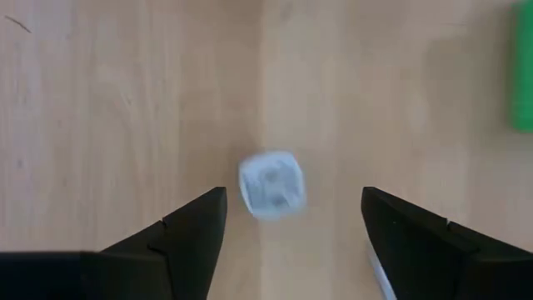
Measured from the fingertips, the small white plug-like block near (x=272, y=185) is 0.011 m away.
